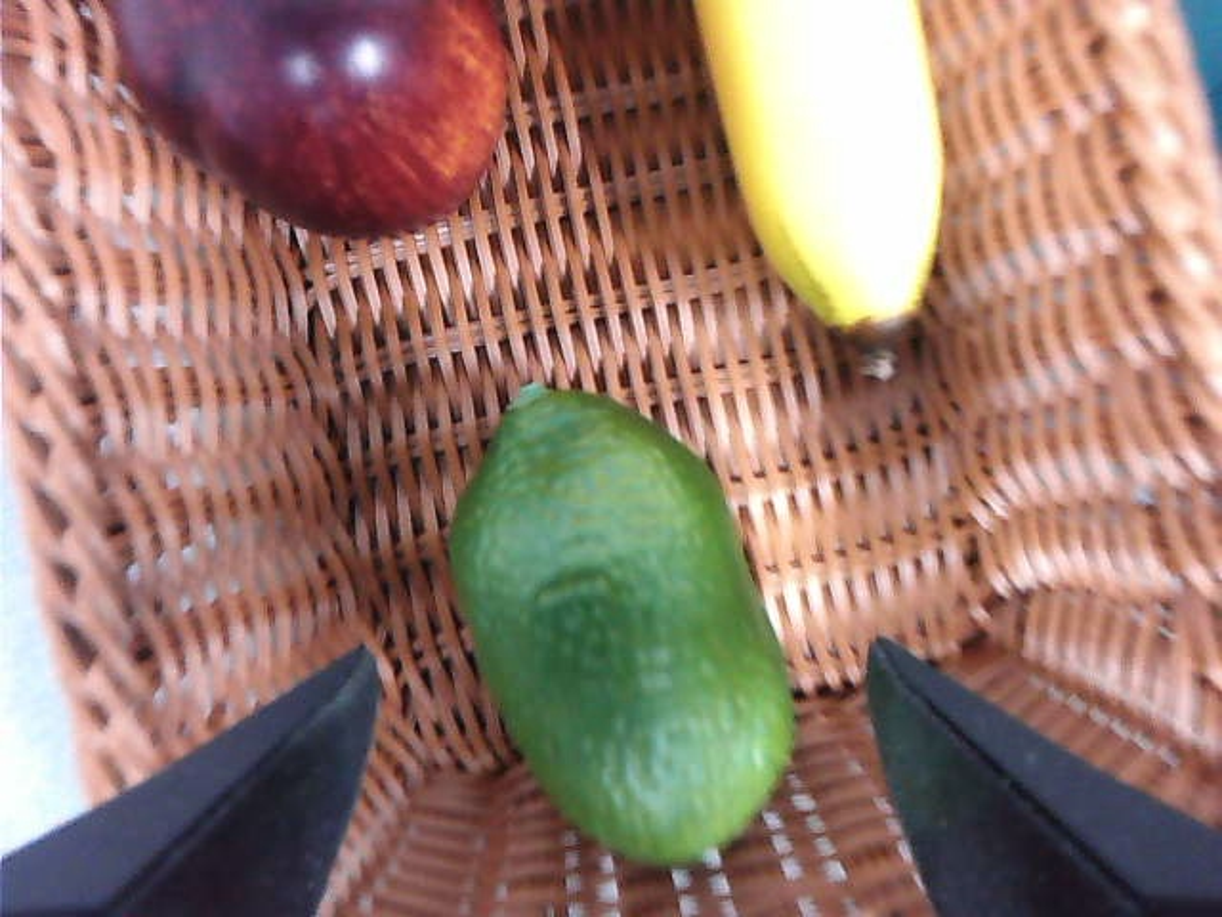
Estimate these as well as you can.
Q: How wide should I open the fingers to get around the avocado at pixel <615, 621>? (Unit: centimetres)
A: It's about 5 centimeters across.
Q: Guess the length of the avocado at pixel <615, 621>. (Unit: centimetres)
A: It's 9 centimeters long.
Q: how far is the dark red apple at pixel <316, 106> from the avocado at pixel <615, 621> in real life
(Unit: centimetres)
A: That's roughly 10 centimeters.
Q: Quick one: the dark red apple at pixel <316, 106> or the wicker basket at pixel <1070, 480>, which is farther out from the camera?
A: The farther one is the wicker basket.
